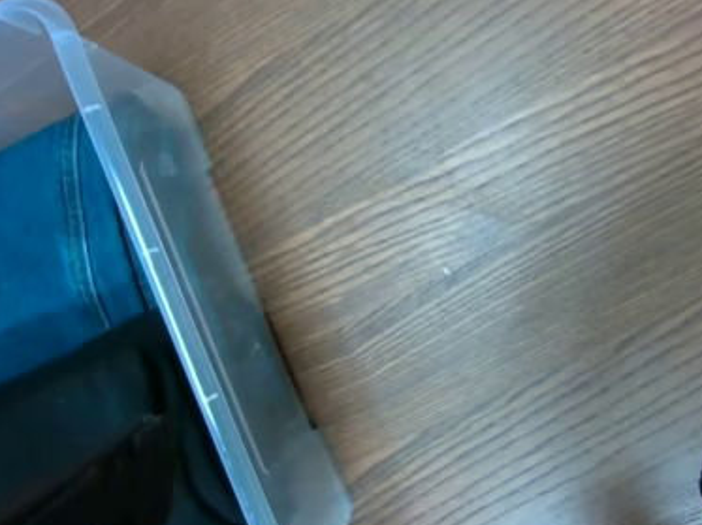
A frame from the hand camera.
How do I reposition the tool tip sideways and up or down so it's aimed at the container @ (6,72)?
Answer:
10.0 inches to the left, 0.3 inches up
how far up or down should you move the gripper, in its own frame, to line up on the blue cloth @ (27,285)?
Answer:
4.8 inches down
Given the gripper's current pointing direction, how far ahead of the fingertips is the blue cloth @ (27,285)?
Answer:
10.2 inches
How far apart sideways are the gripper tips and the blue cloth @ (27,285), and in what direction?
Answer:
10.3 inches to the left
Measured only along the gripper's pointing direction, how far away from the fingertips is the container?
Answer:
11.1 inches
